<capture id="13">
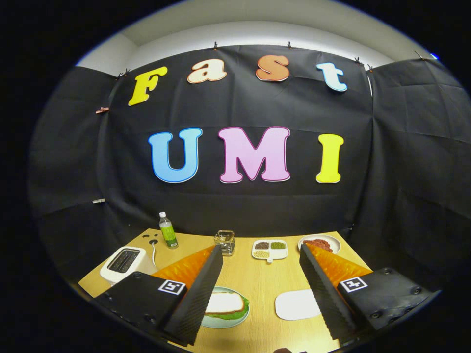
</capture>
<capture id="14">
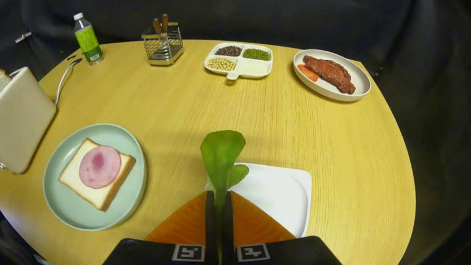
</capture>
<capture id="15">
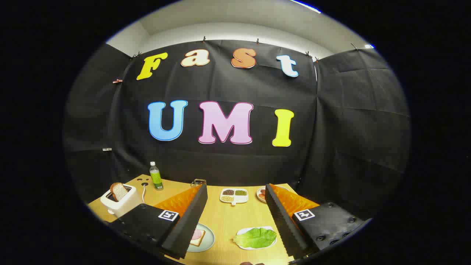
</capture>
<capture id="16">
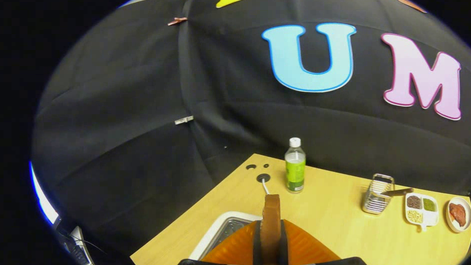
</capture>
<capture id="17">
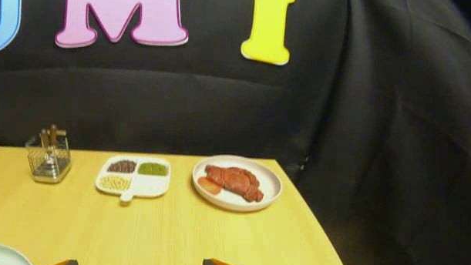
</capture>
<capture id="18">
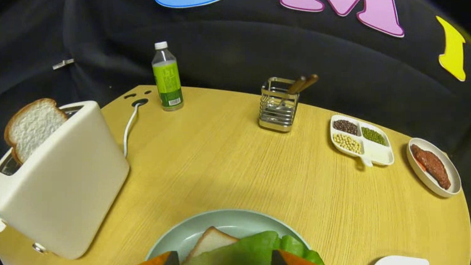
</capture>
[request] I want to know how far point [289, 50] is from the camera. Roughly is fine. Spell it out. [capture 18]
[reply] Fifty-three centimetres
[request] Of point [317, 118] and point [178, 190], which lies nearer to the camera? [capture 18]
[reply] Point [178, 190]
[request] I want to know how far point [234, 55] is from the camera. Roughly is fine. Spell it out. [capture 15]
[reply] Seventy-four centimetres
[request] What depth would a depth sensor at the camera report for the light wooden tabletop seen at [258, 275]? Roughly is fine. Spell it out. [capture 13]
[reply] Forty-eight centimetres
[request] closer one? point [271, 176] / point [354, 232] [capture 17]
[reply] Point [271, 176]
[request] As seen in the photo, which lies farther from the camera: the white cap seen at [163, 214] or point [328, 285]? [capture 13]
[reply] The white cap seen at [163, 214]
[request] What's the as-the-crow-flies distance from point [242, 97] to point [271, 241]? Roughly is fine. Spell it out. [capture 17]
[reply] Forty-seven centimetres
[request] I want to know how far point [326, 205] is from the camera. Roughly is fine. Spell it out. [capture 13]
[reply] Seventy-eight centimetres
